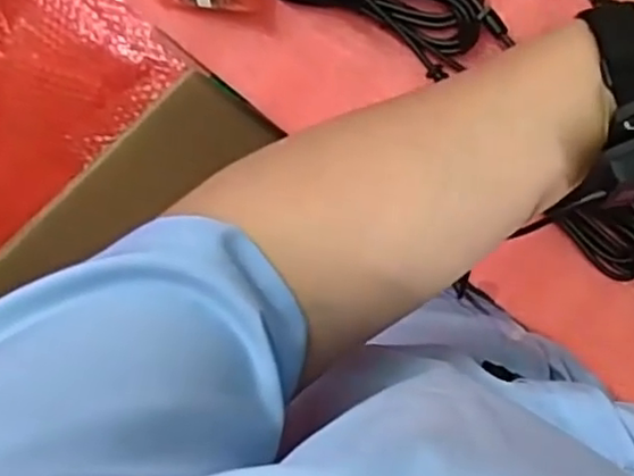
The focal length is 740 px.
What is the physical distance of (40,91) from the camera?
0.804 meters

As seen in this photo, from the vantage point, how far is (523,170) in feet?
1.014

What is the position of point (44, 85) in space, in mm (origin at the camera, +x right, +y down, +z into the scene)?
(-261, -152, 799)

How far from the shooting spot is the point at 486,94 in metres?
0.305

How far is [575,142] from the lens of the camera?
314 mm

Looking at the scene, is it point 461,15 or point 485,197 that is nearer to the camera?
point 485,197

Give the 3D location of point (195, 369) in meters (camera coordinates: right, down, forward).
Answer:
(-0.036, 0.042, 0.244)

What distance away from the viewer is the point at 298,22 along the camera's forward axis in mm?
492

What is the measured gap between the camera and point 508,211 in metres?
0.315

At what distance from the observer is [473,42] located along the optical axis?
434 mm

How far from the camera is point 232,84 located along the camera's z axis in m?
0.508

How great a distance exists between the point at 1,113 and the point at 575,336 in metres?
0.645

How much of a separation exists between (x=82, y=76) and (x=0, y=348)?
586mm

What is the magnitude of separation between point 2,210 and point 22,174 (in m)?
0.051

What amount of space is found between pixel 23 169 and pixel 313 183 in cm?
63.3

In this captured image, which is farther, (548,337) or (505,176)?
(548,337)

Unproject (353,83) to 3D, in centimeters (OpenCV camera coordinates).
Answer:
(2.6, -10.0, 47.9)

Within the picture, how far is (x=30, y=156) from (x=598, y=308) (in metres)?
0.621

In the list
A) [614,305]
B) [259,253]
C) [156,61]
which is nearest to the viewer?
[259,253]

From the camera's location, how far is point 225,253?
0.275 m

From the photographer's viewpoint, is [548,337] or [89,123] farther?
[89,123]

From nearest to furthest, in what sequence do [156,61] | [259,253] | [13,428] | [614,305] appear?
[13,428], [259,253], [614,305], [156,61]
